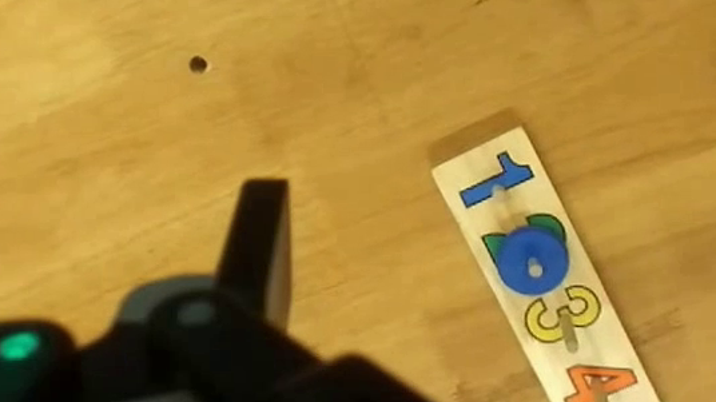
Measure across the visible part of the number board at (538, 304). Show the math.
Actual size ≈ 5.3 cm
Endpoints: (507, 320), (597, 276)
Size in pixels = √((597 − 507)² + (320 − 276)²) = 100 px
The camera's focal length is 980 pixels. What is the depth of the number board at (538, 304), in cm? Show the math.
Distance from the camera = focal length × actual size ÷ size in pixels = 980 × 5.3 ÷ 100 = 51.9 cm
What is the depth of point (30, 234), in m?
0.538
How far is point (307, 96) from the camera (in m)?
0.512
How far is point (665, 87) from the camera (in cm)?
50.0
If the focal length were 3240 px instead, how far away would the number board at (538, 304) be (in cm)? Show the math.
Distance from the camera = focal length × actual size ÷ size in pixels = 3240 × 5.3 ÷ 100 = 171.7 cm
